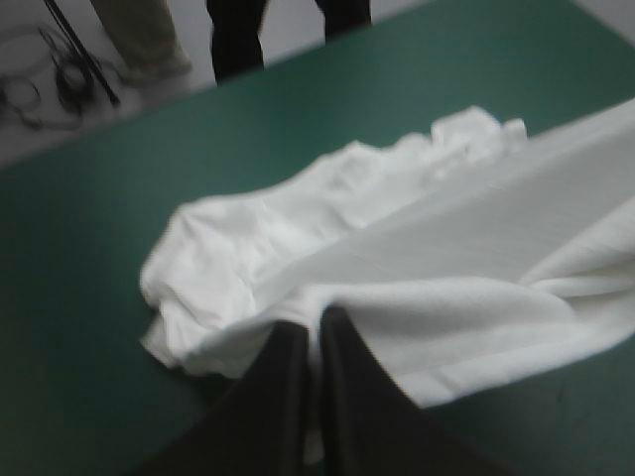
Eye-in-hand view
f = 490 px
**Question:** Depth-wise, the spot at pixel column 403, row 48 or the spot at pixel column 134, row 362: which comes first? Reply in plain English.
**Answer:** the spot at pixel column 134, row 362

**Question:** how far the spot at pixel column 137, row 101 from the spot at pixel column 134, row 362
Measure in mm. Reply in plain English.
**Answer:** Looks like 1669 millimeters.

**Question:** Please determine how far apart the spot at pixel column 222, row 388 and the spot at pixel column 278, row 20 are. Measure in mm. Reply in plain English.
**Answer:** Best guess: 1948 millimeters.

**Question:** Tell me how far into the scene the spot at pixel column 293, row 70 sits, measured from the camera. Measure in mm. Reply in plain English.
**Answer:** Estimated at 657 millimeters.

